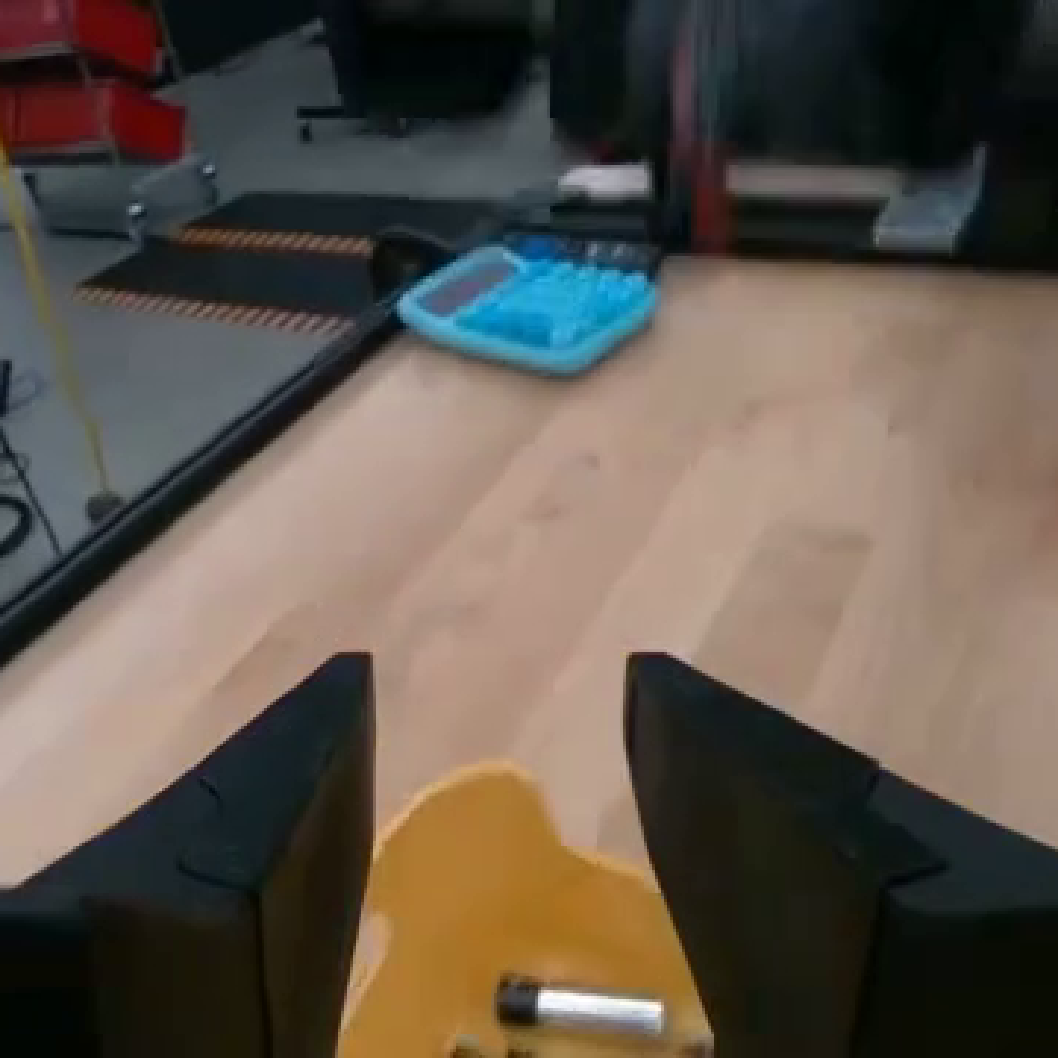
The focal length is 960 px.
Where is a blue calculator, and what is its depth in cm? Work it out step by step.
Position in the image: (536, 304)
Endpoints: (408, 293), (651, 314)
Size in pixels = sqrt((651 - 408)**2 + (314 - 293)**2) = 244 px
Actual size ~ 17.0 cm
Depth = focal length * actual size / size in pixels = 960 * 17.0 / 244 = 66.9 cm
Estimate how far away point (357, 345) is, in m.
0.655
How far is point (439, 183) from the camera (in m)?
3.595
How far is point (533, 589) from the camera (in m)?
0.445
